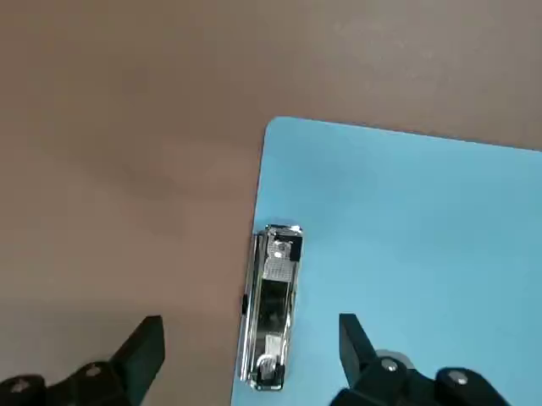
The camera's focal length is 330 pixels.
* **the spot at (416, 105) distance from the clip at pixel (273, 307):** 0.141 m
* **the clip at pixel (273, 307) depth from viewpoint:** 0.191 m
* **estimated depth of the spot at (451, 310):** 0.196 m
* **viewer distance to the spot at (476, 346):** 0.197 m
* **the spot at (146, 57) camera depth:** 0.184 m
* **camera range to the spot at (236, 39):** 0.182 m
* **distance from camera to the spot at (416, 105):** 0.184 m
* **Euclidean the spot at (476, 346)–the spot at (146, 57):** 0.258 m
